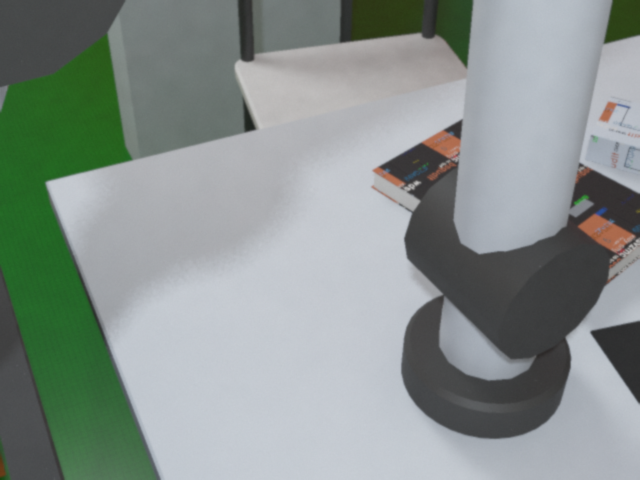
The depth at the spot at x=411, y=367 is sixty centimetres.
Measured from the camera, the spot at x=559, y=173 is forty-eight centimetres away.
The photo places the spot at x=201, y=277 at a depth of seventy-one centimetres.
Relative to the camera, the spot at x=549, y=355 sits at a depth of sixty centimetres.
The depth at the spot at x=395, y=164 is eighty centimetres.
The range from the camera to the spot at x=78, y=267 is seventy-two centimetres.
The spot at x=435, y=218 sits fifty-five centimetres from the camera.
